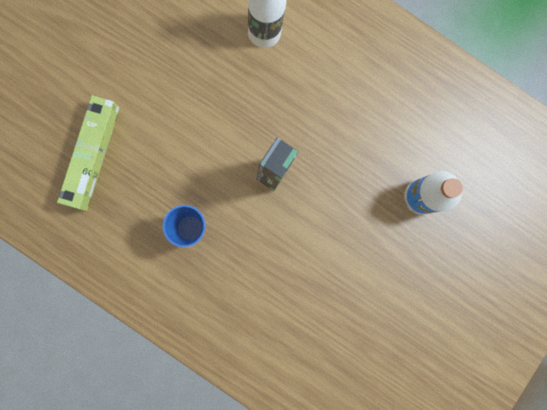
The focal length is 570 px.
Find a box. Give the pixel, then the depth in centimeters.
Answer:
[89, 153], 94.9 centimeters

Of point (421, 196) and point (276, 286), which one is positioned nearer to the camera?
point (421, 196)

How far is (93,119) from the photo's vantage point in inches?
37.54

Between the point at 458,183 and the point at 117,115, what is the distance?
1.925 ft

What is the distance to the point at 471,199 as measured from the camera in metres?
1.024

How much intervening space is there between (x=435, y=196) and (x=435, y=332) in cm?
26.5

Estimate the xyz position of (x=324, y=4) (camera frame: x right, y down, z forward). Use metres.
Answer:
(0.093, -0.366, 1.038)

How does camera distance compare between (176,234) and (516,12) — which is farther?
(516,12)

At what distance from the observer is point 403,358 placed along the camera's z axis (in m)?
0.997

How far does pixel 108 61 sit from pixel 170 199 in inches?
10.58

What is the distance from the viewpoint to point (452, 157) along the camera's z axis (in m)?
1.028

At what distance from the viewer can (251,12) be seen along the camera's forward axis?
0.902 metres

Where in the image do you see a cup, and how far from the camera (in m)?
[184,225], 0.990 m

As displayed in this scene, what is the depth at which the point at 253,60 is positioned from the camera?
1.023 metres

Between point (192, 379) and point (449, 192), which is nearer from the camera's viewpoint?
point (449, 192)

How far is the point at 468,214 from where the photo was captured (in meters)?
1.022

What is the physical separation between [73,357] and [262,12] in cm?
138.6

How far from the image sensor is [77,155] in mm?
948

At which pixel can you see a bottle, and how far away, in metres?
(433, 193), 0.895 metres

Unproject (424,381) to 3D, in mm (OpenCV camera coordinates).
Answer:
(264, 309, 996)
